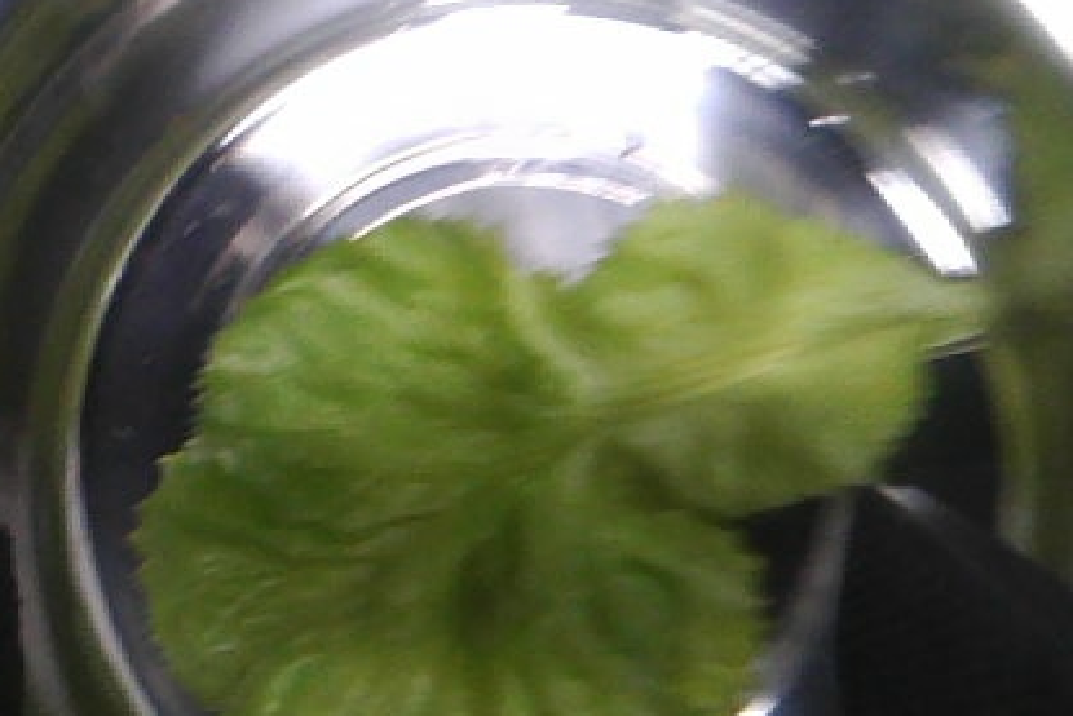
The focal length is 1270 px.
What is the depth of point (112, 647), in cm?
22.7
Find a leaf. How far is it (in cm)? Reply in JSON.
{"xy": [448, 575], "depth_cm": 24.3}
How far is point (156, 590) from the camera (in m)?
0.25
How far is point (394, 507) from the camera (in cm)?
24.8
